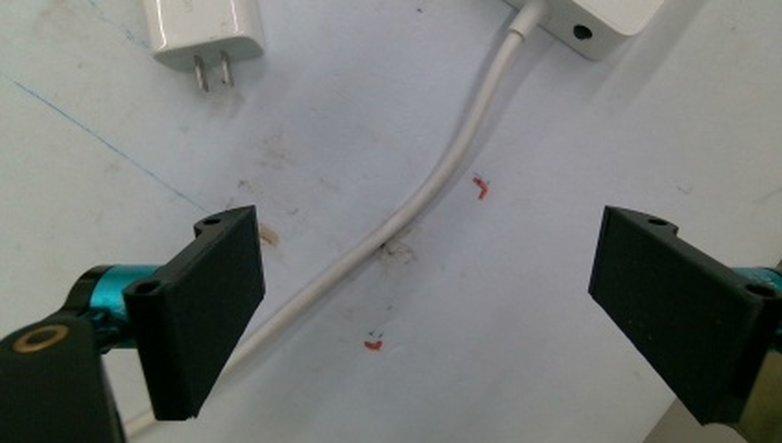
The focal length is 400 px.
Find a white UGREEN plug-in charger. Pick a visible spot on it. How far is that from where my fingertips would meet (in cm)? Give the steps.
Where the fingertips would meet: pixel (425, 248), depth ≈ 11.4 cm
White UGREEN plug-in charger: pixel (205, 32), depth ≈ 17.6 cm
Ahead = object depth - fingertip depth = 17.6 - 11.4 = 6.2 cm
Right of the fingertips ≈ -9.2 cm
Down from the fingertips ≈ -9.1 cm
Straight-line distance = √(ahead² + right² + down²) = √(6.2² + (-9.2)² + (-9.1)²) = 14.3 cm
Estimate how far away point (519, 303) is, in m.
0.20
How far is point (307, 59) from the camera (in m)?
0.20
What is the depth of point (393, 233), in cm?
20.0
